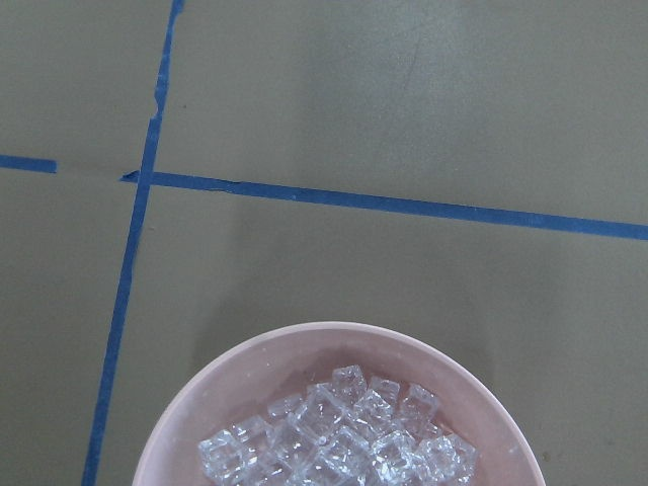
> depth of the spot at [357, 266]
I'd say 33.0 centimetres.
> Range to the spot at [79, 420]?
About 33.5 centimetres.
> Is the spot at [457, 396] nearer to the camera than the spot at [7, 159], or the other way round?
The spot at [457, 396] is nearer the lens.
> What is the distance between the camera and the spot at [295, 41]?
35.4 centimetres, roughly.
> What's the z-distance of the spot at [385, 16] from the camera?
Roughly 35.1 centimetres.
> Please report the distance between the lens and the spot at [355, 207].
The spot at [355, 207] sits about 33.6 centimetres away.
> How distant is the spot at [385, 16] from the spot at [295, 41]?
That's roughly 7.0 centimetres.
